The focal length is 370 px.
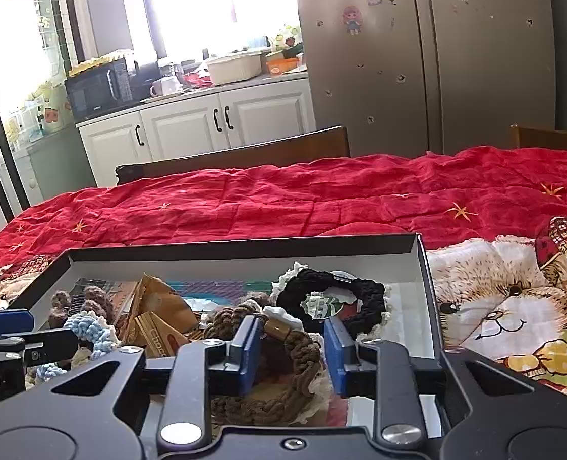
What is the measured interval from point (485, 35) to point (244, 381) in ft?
4.366

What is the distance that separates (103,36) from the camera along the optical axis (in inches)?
76.42

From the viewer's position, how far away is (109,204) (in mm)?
521

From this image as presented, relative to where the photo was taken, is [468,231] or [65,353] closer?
[65,353]

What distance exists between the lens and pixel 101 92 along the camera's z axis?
1751 mm

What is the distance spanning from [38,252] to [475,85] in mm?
1291

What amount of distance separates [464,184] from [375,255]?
19.3 cm

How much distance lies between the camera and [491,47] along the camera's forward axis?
1.016 m

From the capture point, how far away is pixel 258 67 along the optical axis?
5.630ft

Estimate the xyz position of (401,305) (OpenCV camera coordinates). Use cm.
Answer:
(7.5, 4.8, 22.6)

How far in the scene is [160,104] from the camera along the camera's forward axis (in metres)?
1.712

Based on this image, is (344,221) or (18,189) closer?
(344,221)

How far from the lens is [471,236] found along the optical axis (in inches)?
11.30

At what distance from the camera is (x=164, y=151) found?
6.025 feet

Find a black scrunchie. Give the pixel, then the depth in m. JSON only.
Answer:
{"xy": [331, 305], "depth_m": 0.231}

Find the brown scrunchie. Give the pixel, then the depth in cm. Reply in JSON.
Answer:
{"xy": [276, 380], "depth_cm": 18.5}

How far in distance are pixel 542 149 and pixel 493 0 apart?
910mm

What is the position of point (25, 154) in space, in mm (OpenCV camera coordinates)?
(-1368, -400, 1627)

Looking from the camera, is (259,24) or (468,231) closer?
(468,231)
